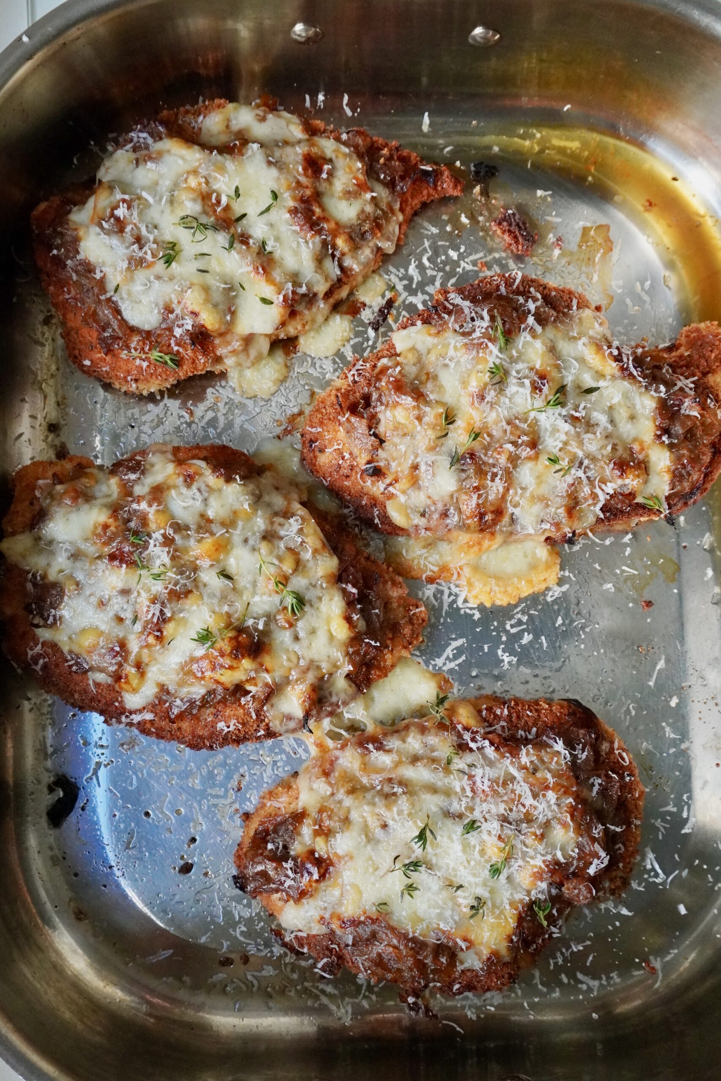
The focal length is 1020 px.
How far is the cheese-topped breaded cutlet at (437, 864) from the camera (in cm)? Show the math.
Endpoints: (234, 853), (637, 853)
Real size ≈ 16.2 cm
Size in pixels = 637 - 234 = 403 px
Depth = focal length × real size / size in pixels = 1020 × 16.2 / 403 = 41.0 cm
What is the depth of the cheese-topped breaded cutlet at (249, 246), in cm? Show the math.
Endpoints: (70, 359), (414, 153)
Real size ≈ 16.4 cm
Size in pixels = √((414 - 70)² + (359 - 153)²) = 401 px
Depth = focal length × real size / size in pixels = 1020 × 16.4 / 401 = 41.7 cm
